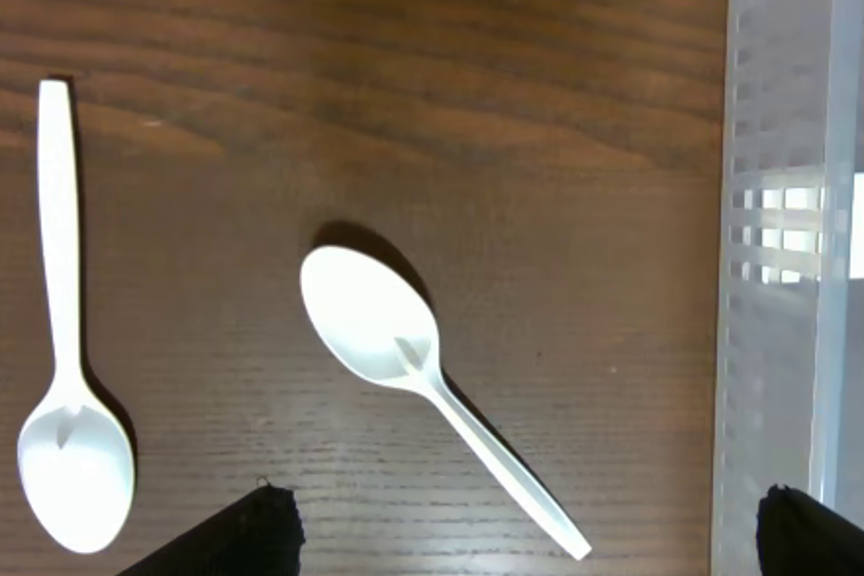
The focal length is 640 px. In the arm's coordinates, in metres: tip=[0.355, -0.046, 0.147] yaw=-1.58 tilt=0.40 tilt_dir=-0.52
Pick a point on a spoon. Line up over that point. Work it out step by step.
Spoon: pixel (371, 316)
Spot straight below the gripper: (439, 343)
Gap right in the image ≈ -0.025 m
Gap up in the image ≈ 0.012 m
Image right, in the arm's axes = (cos(yaw), sin(yaw)) = (cos(-1.58), sin(-1.58)) = (-0.009, -1.000)
Image up, in the arm's axes = (-sin(yaw), cos(yaw)) = (1.000, -0.009)
Move = gap right · image right + gap up · image up = -0.025 · (-0.009, -1.000) + 0.012 · (1.000, -0.009) = (0.012, 0.025) m
Target = tip + move = (0.355, -0.046) + (0.012, 0.025) = (0.367, -0.021) m
Distance to move = √(0.012² + 0.025²) = 0.028 m
Lined up before the move (within 0.02 m)? 0.028 ≥ 0.02, so no
